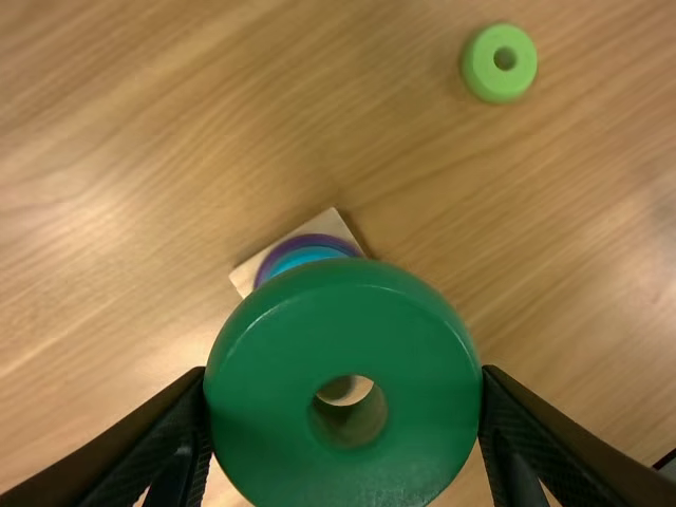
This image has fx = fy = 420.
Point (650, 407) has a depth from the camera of 332mm.
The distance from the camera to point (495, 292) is 313mm.
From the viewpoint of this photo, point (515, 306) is 316mm away.
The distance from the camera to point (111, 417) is 284mm.
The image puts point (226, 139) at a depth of 285mm.
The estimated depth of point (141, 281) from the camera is 282mm.
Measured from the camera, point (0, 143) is 268mm away.
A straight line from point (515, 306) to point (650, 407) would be 145mm long.
